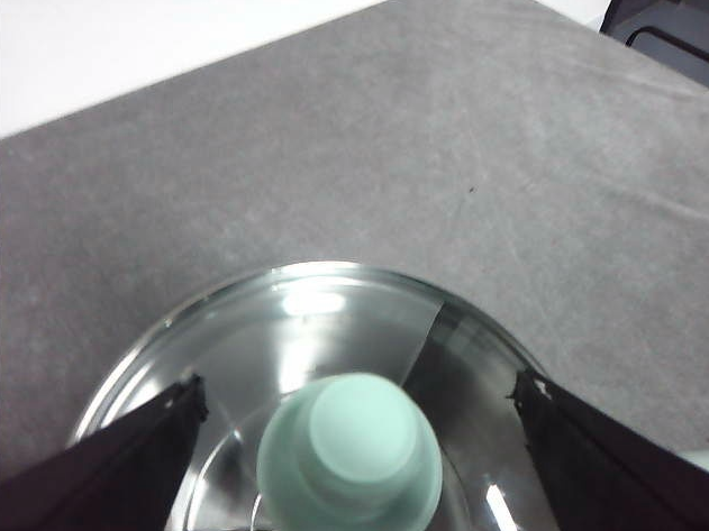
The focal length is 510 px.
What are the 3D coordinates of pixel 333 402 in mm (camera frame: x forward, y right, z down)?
(125, -5, 34)

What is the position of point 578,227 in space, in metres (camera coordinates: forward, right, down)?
(0.436, 0.191, -0.033)

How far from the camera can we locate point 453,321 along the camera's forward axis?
7.88 inches

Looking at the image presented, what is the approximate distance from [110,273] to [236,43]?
301 millimetres

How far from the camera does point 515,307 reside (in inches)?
14.88

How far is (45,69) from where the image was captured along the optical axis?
1.371 feet

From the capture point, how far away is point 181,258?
0.371m

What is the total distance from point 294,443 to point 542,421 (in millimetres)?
60

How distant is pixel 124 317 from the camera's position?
0.338 meters

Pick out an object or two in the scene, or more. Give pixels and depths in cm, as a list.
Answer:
- knob [350,452]: 12.0 cm

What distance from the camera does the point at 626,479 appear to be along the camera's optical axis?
7.8 cm

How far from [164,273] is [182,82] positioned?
0.757 feet

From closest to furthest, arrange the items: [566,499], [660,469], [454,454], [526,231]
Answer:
1. [660,469]
2. [566,499]
3. [454,454]
4. [526,231]

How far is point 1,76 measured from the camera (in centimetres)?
39.8

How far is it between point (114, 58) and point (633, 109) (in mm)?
524

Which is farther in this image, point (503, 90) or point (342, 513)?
point (503, 90)

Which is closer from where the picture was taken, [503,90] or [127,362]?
[127,362]

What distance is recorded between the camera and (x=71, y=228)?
1.239 feet
